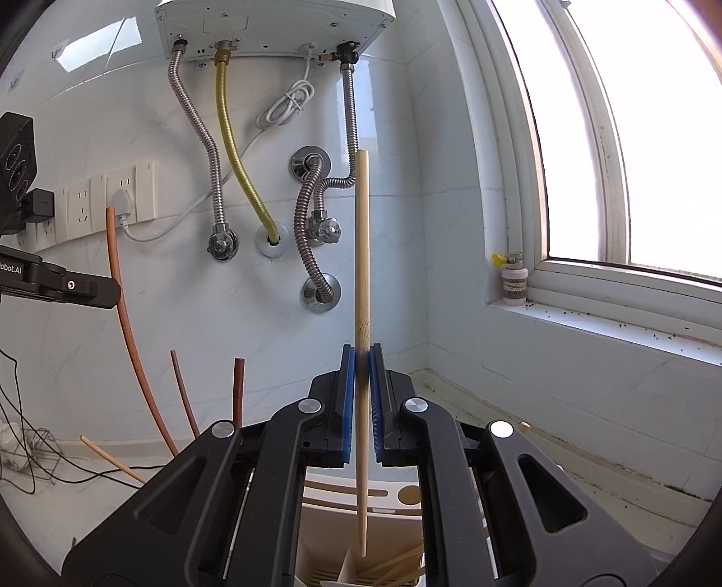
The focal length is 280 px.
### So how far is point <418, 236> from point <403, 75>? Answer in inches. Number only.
13.9

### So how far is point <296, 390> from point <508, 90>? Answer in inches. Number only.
25.6

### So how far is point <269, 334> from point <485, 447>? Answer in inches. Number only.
15.9

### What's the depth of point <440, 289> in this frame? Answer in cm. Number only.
51.1

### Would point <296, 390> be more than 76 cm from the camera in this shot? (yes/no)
No

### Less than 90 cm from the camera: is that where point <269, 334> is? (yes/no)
Yes

